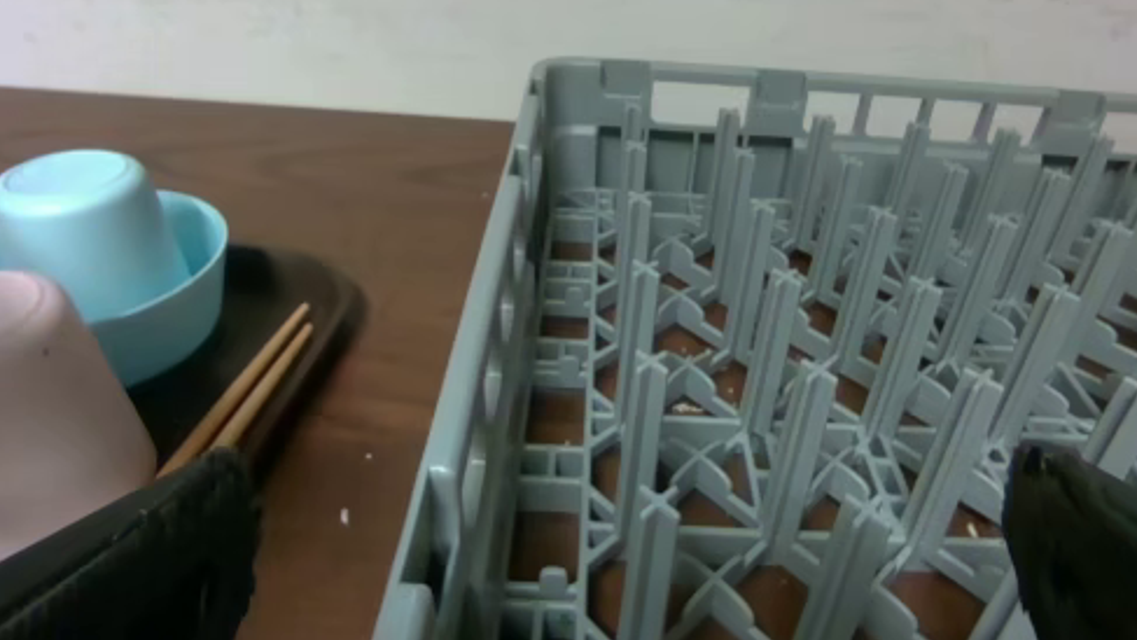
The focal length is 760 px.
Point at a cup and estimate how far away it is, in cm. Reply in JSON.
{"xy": [73, 202], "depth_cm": 29.4}
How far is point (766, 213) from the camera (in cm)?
33.8
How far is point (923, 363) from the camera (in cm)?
36.3
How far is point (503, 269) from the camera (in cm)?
25.5
